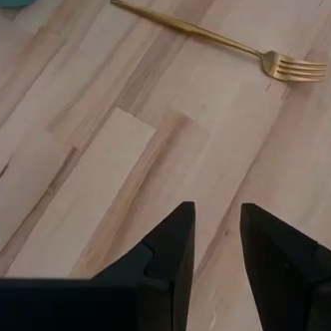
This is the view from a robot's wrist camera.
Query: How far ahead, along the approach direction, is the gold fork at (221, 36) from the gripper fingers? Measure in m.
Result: 0.242
